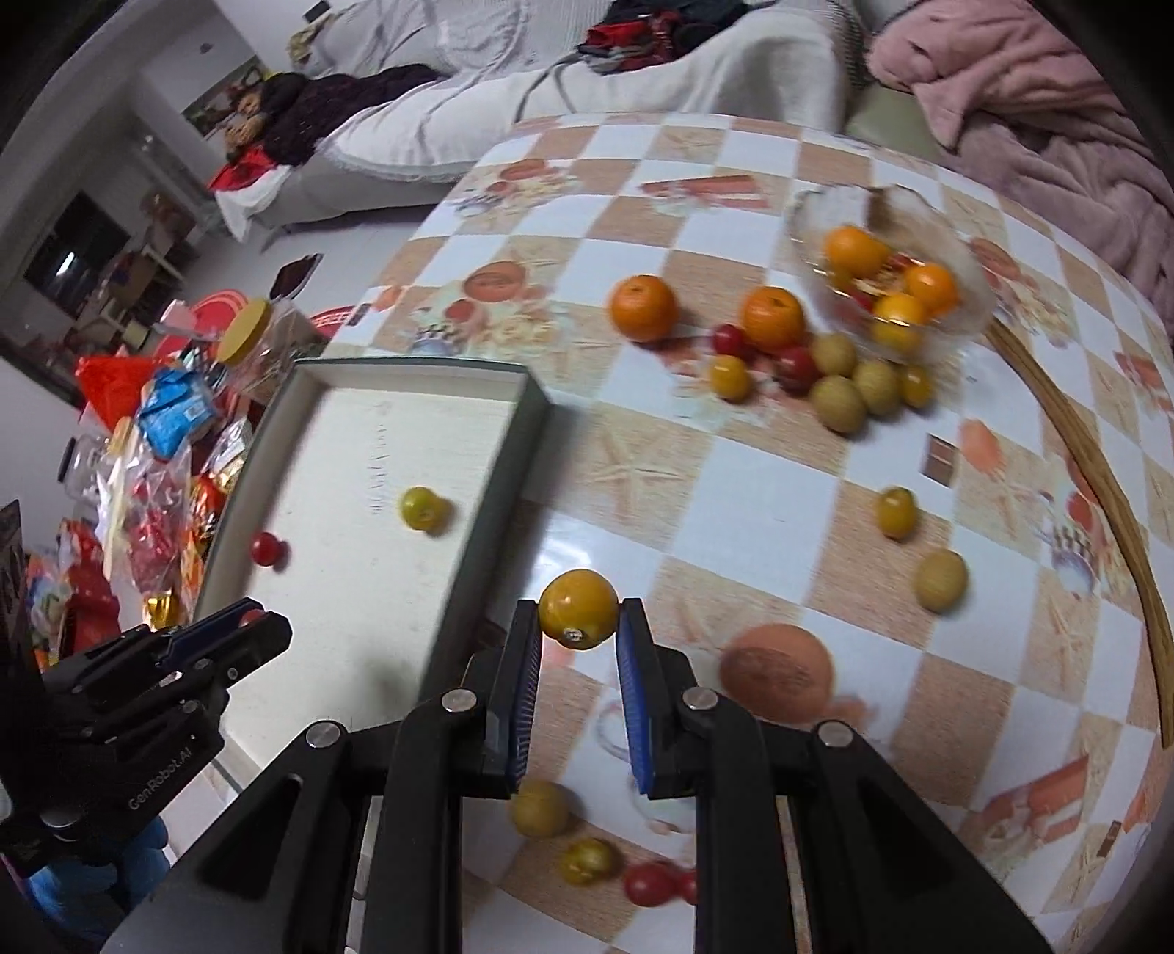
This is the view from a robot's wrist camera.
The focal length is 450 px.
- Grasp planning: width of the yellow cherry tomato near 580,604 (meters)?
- ~0.021 m
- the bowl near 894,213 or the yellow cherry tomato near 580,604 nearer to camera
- The yellow cherry tomato
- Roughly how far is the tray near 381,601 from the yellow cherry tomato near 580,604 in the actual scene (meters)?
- ~0.158 m
